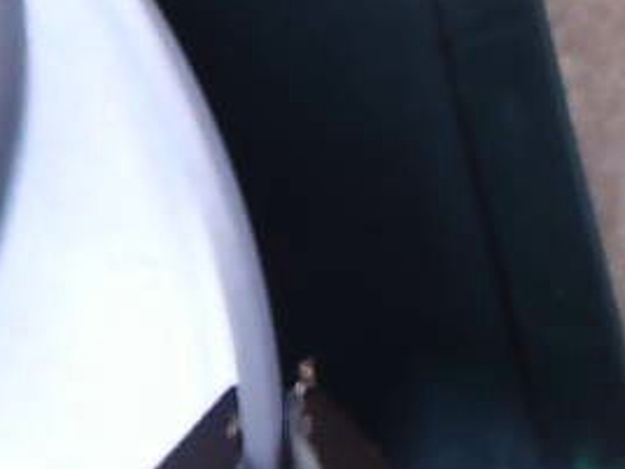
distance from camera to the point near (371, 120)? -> 14.6 centimeters
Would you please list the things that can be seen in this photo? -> There is a white object with a curved edge, a dark surface with a straight edge, part of what seems to be a gripper, and a patch of brownish ground.
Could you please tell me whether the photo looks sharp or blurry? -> It looks blurry.
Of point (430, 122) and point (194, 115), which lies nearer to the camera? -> point (194, 115)
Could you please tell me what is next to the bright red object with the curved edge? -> The object with the curved edge is actually white, not red, and a dark surface is next to it.
